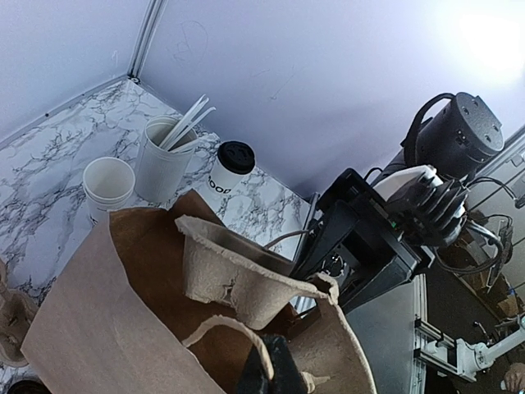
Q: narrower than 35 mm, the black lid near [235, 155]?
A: no
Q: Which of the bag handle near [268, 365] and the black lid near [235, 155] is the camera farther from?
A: the black lid
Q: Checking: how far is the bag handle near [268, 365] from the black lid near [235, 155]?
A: approximately 543 mm
